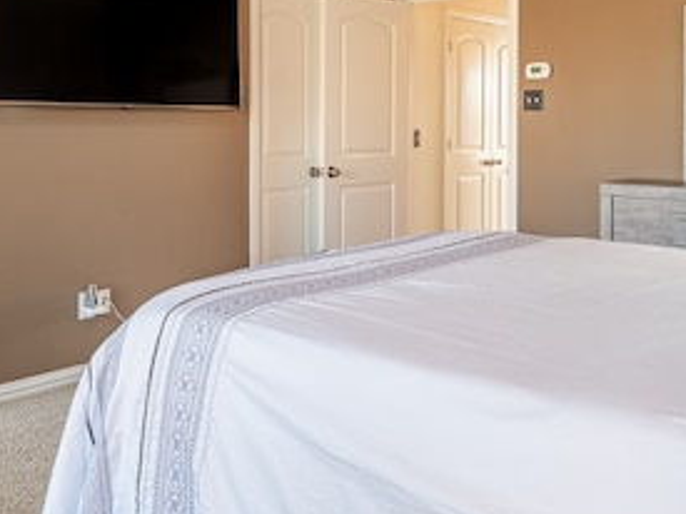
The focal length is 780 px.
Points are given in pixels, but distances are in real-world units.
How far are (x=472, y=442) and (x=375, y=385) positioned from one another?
19 centimetres

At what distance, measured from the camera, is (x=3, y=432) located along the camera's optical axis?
302 centimetres

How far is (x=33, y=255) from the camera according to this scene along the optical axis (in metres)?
3.41

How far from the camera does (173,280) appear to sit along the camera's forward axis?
160 inches

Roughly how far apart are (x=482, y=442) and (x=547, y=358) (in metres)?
0.25

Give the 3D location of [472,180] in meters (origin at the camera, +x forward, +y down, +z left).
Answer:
(6.36, -0.63, -1.02)

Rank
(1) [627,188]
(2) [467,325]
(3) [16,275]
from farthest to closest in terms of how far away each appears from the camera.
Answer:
(1) [627,188] > (3) [16,275] > (2) [467,325]

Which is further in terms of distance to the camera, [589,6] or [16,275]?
[589,6]

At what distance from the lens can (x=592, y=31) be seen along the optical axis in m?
4.40

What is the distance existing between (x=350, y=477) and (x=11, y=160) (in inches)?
100

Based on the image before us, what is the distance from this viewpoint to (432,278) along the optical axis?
207cm

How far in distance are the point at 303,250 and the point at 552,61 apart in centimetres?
183

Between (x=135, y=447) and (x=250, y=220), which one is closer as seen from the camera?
(x=135, y=447)

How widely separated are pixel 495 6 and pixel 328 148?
8.33 feet

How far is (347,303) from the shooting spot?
1.76 metres

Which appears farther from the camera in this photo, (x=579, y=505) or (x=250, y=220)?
(x=250, y=220)

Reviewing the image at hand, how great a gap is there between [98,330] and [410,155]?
254cm

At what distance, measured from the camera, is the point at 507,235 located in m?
2.80

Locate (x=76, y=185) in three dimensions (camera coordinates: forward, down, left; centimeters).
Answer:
(354, -34, 127)

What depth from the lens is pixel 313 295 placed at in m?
1.80

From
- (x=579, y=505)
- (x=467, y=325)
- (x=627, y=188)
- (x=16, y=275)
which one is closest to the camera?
(x=579, y=505)

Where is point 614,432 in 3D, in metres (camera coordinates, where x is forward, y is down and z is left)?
(1.15, 0.23, -0.37)

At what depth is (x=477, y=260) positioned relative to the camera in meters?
2.32
